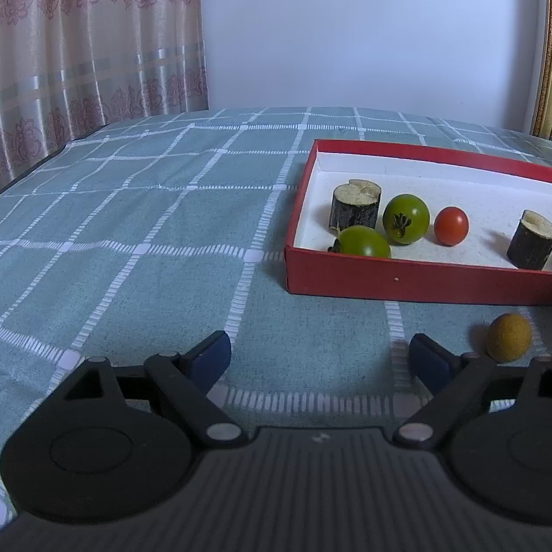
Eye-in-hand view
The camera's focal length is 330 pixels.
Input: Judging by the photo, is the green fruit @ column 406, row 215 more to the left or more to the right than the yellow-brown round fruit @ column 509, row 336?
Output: left
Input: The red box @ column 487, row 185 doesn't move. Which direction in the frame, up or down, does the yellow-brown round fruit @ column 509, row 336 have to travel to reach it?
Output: up
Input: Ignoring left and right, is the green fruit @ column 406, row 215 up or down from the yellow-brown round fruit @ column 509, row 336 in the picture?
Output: up
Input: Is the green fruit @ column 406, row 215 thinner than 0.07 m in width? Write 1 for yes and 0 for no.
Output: 1
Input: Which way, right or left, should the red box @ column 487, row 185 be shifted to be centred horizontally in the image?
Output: left
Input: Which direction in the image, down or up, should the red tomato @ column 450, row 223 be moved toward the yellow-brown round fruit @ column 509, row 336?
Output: down
